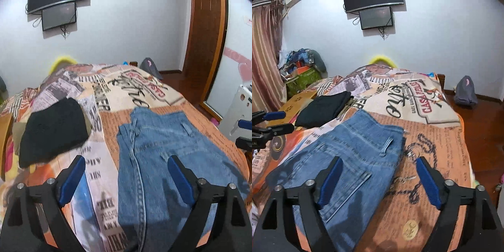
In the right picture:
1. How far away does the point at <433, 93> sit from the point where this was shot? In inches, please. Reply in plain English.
From where the picture was taken, the point at <433, 93> is about 19.0 in away.
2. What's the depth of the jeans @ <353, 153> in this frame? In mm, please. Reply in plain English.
The depth of the jeans @ <353, 153> is 219 mm.
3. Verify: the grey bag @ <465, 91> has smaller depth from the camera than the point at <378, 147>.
No.
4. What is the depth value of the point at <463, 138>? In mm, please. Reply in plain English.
Looking through the camera, the point at <463, 138> is about 320 mm away.
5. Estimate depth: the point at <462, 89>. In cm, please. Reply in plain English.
The depth of the point at <462, 89> is 118.7 cm.
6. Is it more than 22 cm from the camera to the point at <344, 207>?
No.
